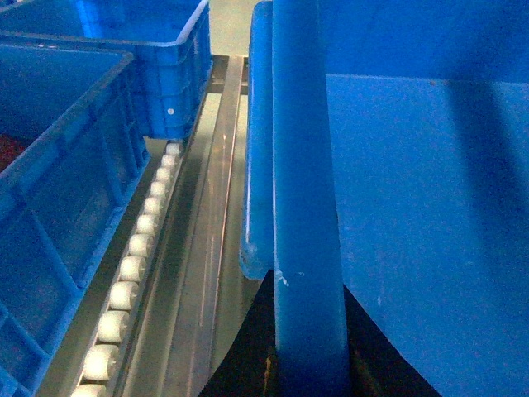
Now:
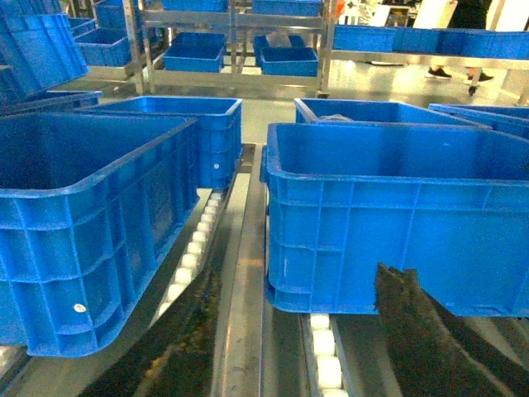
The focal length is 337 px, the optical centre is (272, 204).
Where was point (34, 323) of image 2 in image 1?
out of view
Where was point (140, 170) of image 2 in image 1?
[21, 200]
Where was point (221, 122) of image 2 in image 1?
[170, 56]
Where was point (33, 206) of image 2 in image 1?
out of view
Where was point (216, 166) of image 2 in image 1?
[170, 112]
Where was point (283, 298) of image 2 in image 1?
hidden
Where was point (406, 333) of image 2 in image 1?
on the gripper
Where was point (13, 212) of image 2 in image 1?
out of view
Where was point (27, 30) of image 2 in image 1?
out of view
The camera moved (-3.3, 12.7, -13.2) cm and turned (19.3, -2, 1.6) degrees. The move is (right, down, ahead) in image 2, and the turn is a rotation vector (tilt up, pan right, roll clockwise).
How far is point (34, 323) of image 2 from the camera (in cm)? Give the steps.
Same point in image 1: out of view, so can't triangulate
Depth ≈ 29.7 cm
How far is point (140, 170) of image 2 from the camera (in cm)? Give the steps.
Same point in image 1: (21, 200)
Lens distortion: small
Without the rotation = (21, 200) rotated by (-19.3, 2, -1.6) degrees = (27, 323)
Parallax in y = 323 - 170 = 153 px
Pixels from centre = 323 - 204 = 119 px
Depth = (focal length × move down - pixels from centre × move ahead) / parallax = (337 × 12.7 - 119 × (-13.2)) / 153 = (4279.9 - (-1570.8)) / 153 = 5850.7 / 153 = 38.2 cm
